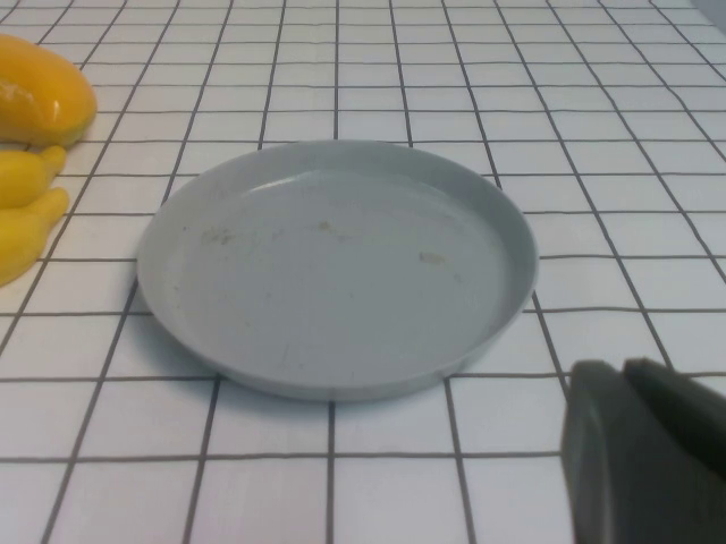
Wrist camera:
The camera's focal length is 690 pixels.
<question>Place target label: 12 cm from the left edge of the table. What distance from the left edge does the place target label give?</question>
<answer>The label gives 12 cm from the left edge of the table.</answer>
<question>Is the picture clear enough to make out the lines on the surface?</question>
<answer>Yes, the image is clear enough that the dark grid lines are easy to see.</answer>
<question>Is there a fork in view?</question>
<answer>No, there is no fork in view.</answer>
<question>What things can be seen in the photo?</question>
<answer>A round grey plate, yellow-orange objects, a white surface with a dark grid, dark gripper parts</answer>
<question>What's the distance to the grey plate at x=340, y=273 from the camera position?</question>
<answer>~0.352 m</answer>
